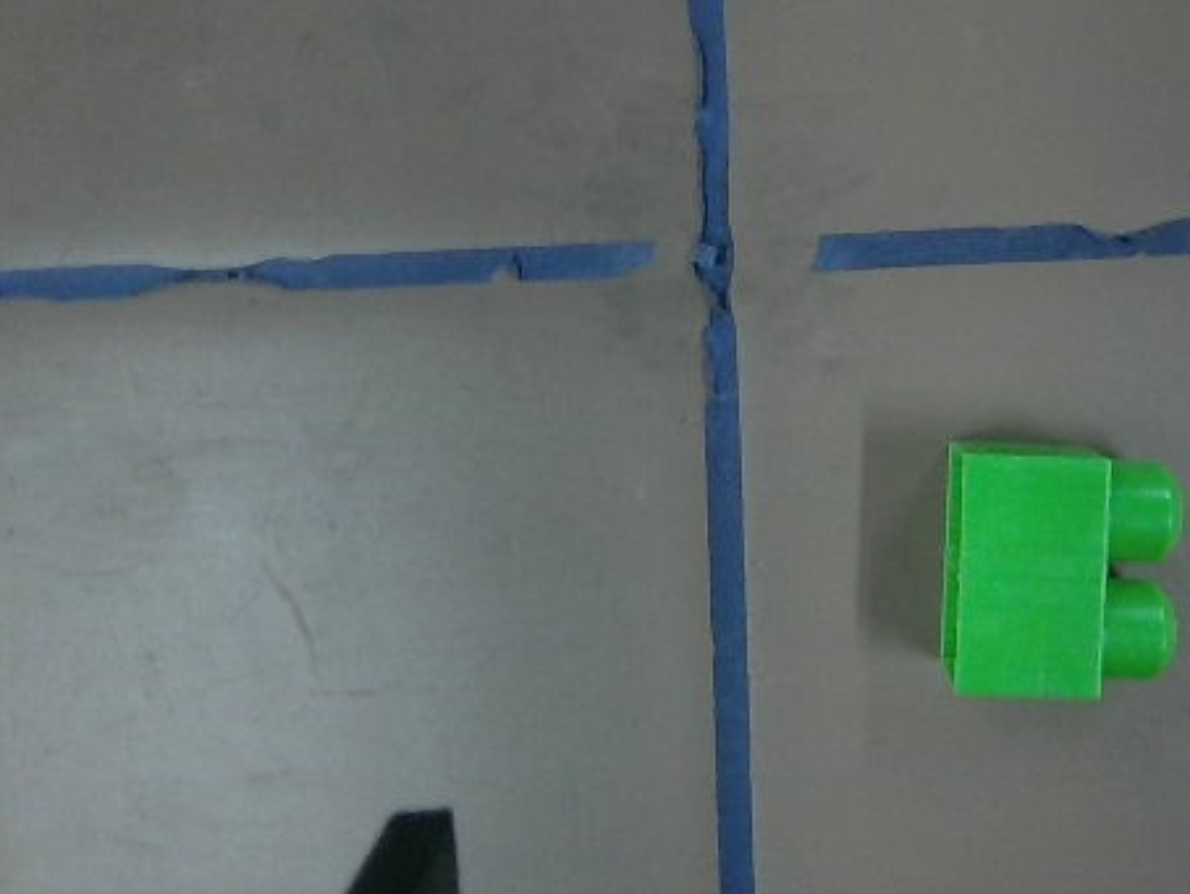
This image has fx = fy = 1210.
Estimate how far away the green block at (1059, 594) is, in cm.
31.6
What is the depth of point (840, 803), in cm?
35.0
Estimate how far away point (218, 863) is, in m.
0.365
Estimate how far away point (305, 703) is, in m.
0.360
